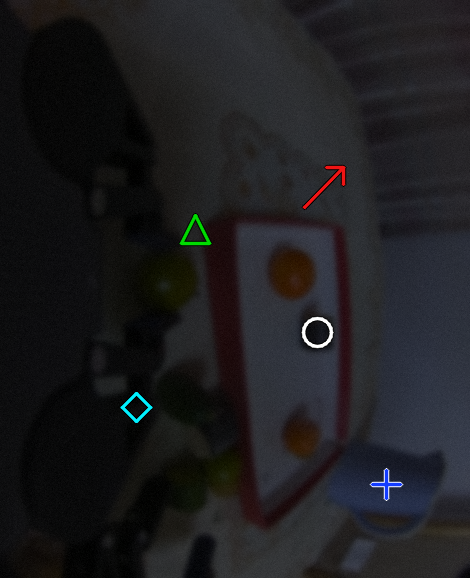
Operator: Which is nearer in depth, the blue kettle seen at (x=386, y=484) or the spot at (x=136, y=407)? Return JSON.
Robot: {"answer": "spot at (x=136, y=407)"}
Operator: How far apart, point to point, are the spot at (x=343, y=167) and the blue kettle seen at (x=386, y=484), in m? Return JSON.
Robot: {"answer_m": 0.582}
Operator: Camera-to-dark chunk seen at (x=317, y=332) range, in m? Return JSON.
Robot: {"answer_m": 0.257}
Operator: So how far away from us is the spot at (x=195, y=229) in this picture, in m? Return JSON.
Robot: {"answer_m": 0.184}
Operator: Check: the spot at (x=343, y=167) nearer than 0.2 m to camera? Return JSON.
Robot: {"answer": false}
